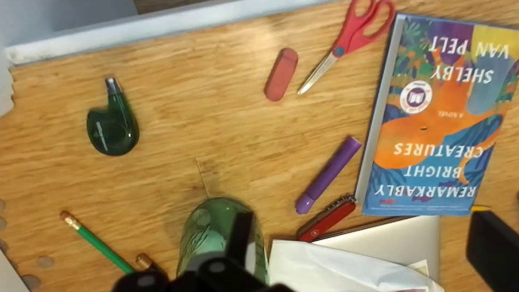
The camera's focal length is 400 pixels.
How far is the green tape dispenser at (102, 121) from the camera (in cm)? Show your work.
Real span ≈ 5.0 cm
Edge pixels: (87, 129), (130, 109)
Span in pixels = √((130 − 87)² + (129 − 109)²) = 47 px
Depth = focal length × real span / span in pixels = 400 × 5.0 / 47 = 42.6 cm
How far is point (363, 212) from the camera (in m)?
0.50
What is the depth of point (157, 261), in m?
0.53
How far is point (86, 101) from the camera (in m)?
0.42
